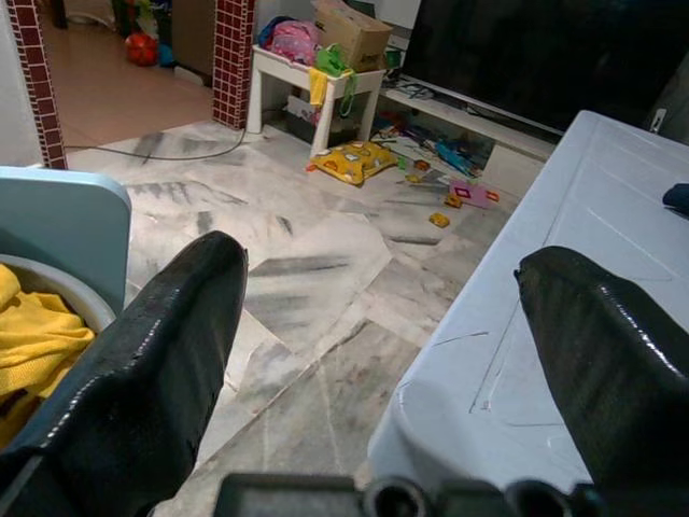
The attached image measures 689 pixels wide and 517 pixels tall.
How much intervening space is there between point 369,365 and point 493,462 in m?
0.946

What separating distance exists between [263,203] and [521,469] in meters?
1.458

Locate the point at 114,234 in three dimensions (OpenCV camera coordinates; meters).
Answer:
(-0.226, -0.020, 0.431)

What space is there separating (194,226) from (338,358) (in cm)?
63.3

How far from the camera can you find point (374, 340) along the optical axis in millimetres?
1148

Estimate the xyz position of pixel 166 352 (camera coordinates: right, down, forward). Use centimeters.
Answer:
(-2.6, 1.4, 6.3)

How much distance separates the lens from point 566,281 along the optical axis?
8.4 cm

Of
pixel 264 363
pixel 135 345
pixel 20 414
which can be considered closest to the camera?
pixel 135 345

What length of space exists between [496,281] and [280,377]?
0.824 meters

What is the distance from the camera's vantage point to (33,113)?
48.77 inches

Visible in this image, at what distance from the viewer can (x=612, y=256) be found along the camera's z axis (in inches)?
12.88

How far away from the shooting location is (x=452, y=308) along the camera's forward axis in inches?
8.96

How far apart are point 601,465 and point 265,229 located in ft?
4.560

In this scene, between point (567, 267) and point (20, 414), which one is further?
point (20, 414)

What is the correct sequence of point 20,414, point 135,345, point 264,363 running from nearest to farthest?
1. point 135,345
2. point 20,414
3. point 264,363

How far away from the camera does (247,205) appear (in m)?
1.515

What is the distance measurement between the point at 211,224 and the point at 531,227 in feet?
3.936

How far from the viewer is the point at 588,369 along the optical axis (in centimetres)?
7.6

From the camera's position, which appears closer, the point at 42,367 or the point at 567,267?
the point at 567,267

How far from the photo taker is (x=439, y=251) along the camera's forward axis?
1.546 meters

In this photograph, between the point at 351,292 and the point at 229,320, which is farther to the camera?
the point at 351,292

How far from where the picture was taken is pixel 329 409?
37.86 inches

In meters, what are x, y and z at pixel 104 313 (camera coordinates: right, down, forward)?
(-0.191, 0.047, 0.349)
